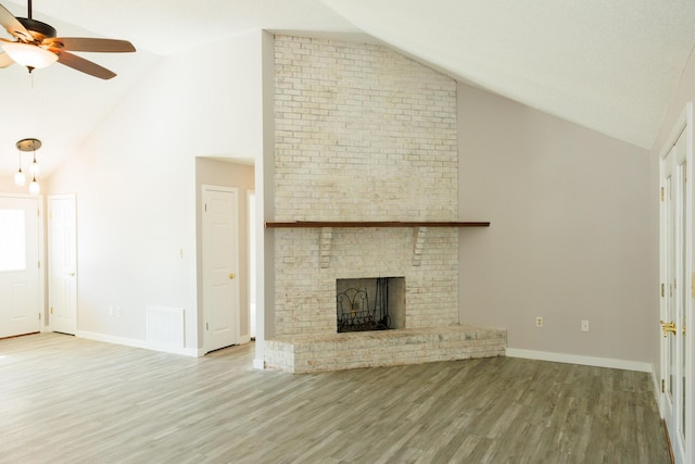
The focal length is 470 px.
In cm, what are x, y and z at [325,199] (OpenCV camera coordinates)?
(-26, -39, 563)

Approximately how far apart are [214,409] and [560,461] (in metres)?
2.77

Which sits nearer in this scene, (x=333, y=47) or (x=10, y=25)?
(x=10, y=25)

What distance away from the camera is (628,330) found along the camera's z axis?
17.0 ft

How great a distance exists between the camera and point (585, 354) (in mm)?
5371

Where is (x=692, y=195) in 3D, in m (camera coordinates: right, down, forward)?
(1.58, -0.17, 2.17)

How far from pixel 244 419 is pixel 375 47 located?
441cm

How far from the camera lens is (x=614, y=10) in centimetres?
190

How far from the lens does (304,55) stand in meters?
5.57

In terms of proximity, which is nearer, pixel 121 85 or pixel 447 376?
pixel 447 376

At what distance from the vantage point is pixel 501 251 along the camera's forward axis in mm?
5840

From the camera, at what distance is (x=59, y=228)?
7371 mm

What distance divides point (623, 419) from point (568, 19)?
321cm

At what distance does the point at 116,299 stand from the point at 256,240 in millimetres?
2640

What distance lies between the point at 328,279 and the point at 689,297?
3769mm

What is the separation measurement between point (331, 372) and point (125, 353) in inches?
111

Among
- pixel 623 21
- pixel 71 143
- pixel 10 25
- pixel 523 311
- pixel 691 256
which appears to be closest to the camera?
pixel 623 21

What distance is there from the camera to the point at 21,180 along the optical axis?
6199mm

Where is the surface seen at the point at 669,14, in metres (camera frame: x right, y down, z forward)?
(1.19, -0.80, 1.76)

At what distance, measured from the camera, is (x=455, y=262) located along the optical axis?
609 centimetres

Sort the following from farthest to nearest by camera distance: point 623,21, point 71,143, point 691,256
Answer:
point 71,143 → point 691,256 → point 623,21

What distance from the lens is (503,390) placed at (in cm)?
455

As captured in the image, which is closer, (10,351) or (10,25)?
(10,25)
